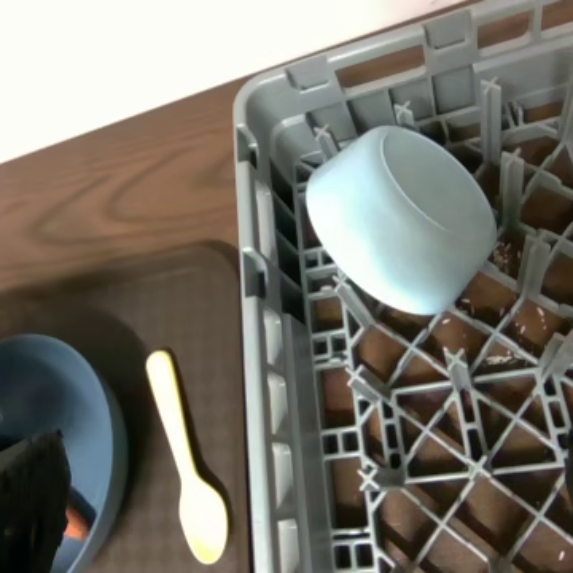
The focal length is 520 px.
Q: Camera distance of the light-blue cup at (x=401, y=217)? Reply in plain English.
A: Seen from the camera, the light-blue cup at (x=401, y=217) lies at a depth of 282 mm.
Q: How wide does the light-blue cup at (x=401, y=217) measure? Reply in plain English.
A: Side to side, the width of the light-blue cup at (x=401, y=217) is about 102 mm.
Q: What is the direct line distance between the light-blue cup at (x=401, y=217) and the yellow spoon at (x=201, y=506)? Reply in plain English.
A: The estimated distance from the yellow spoon at (x=201, y=506) to the light-blue cup at (x=401, y=217) is 239 mm.
